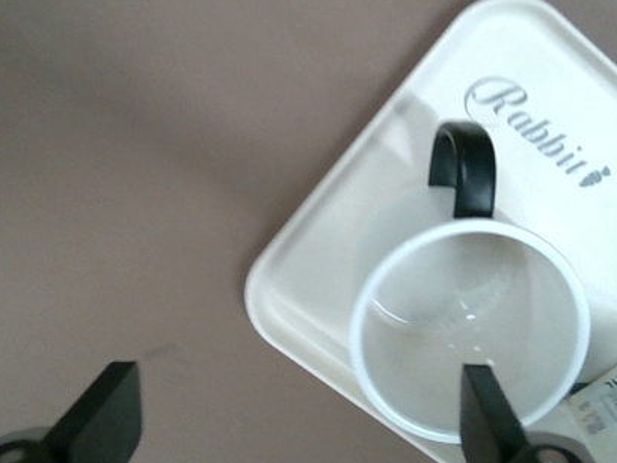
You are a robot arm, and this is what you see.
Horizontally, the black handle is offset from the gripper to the right.
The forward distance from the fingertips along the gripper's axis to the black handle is 7.0 cm.
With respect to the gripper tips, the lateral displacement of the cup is 8.1 cm right.
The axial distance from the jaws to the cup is 14.5 cm.
